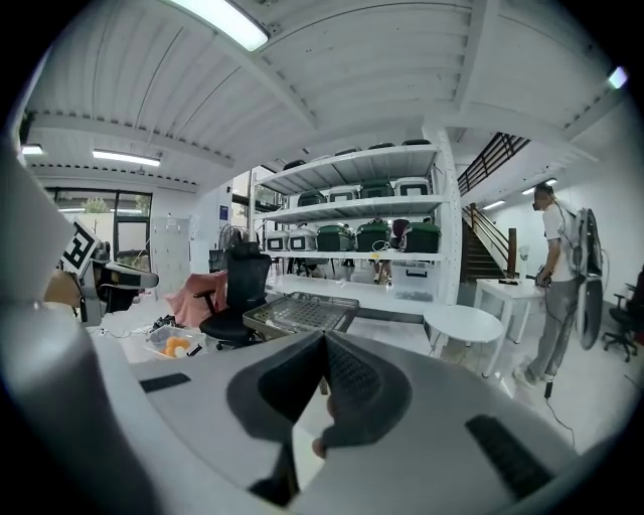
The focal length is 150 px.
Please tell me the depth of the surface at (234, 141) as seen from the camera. about 2.05 m
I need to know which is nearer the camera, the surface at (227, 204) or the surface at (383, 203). the surface at (383, 203)
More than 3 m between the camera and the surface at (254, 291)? no
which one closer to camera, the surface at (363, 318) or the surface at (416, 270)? the surface at (416, 270)
